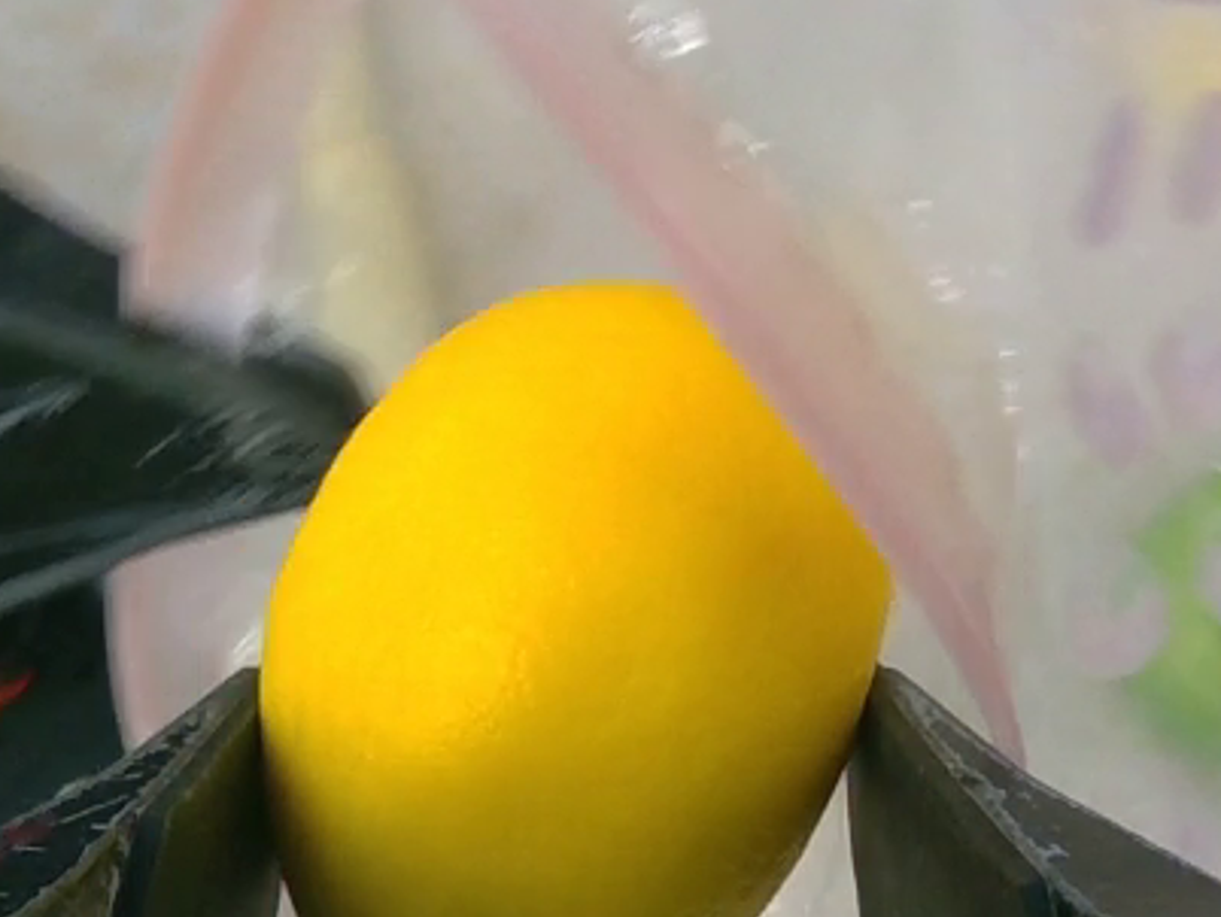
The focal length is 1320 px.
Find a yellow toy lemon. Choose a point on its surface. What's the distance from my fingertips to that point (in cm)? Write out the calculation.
Where the fingertips would meet: pixel (576, 694), depth ≈ 14.9 cm
Yellow toy lemon: pixel (569, 642), depth ≈ 11.0 cm
Ahead = object depth - fingertip depth = 11.0 - 14.9 = -3.9 cm
Right of the fingertips ≈ 0.0 cm
Down from the fingertips ≈ -1.0 cm
Total distance = sqrt(ahead^2 + right^2 + down^2) = sqrt((-3.9)^2 + 0.0^2 + (-1.0)^2) = 4.0 cm
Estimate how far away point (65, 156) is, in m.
0.481
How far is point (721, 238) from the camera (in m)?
0.407
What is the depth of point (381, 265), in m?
0.401
